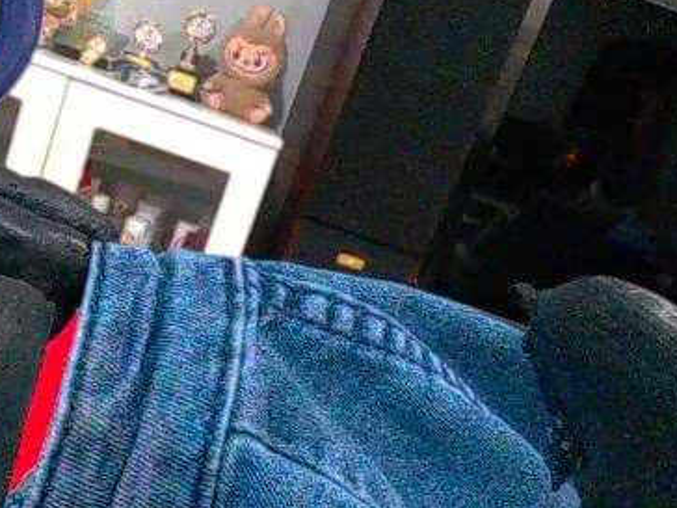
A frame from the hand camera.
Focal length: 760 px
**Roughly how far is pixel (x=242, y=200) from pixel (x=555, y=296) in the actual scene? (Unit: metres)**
~1.136 metres

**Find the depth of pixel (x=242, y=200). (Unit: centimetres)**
~122.1 centimetres

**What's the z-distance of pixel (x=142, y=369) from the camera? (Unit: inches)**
~5.2 inches

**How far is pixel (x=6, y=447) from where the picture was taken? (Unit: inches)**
~3.2 inches

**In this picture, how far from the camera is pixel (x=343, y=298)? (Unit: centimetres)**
~15.7 centimetres

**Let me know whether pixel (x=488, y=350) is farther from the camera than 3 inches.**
yep

